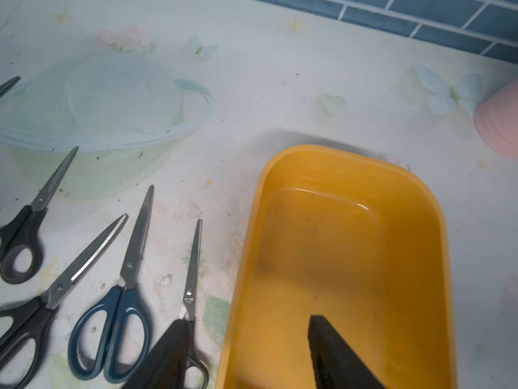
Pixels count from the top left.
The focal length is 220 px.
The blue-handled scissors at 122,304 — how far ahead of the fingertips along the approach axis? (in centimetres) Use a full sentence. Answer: Along where the gripper points, the separation between its tips and the blue-handled scissors at 122,304 is 8.1 centimetres.
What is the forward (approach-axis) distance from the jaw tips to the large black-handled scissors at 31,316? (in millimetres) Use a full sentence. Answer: The along-axis distance from the fingertips to the large black-handled scissors at 31,316 works out to 69 millimetres.
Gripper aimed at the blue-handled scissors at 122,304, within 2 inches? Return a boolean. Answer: false
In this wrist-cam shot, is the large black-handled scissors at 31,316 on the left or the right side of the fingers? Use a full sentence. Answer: To line up with the large black-handled scissors at 31,316, the gripper must shift left.
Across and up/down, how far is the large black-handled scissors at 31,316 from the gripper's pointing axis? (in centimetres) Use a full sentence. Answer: To line the gripper up with the large black-handled scissors at 31,316 in its own frame, it should move 19.2 centimetres left and 8.8 centimetres down.
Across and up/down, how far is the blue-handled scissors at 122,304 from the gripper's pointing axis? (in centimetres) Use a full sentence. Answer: The alignment correction needed for the blue-handled scissors at 122,304 in the tool frame is 11.5 centimetres left and 8.6 centimetres down.
